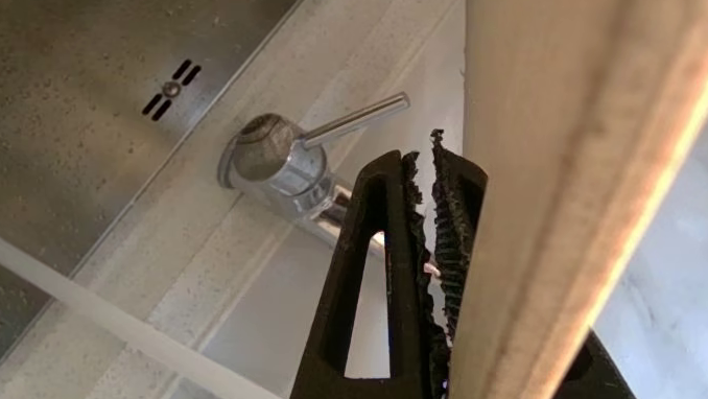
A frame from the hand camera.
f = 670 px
(1) Which is further into the scene, point x=56, y=208 or point x=422, y=119?
Solution: point x=422, y=119
(2) Okay, point x=406, y=43 versus point x=185, y=106: which one's closer to the camera?
Solution: point x=185, y=106
(3) please estimate depth for point x=120, y=77
Solution: 46.6 cm
(4) Checking: how far is point x=291, y=305 from my camera right now?
Solution: 49.6 cm
(5) Depth to point x=212, y=256, please.
Solution: 50.4 cm
(6) What is the true 3D distance from point x=406, y=43 to point x=291, y=305?
Solution: 23.8 cm
(7) What's the distance between point x=212, y=256 and point x=185, y=106?
Solution: 11.6 cm
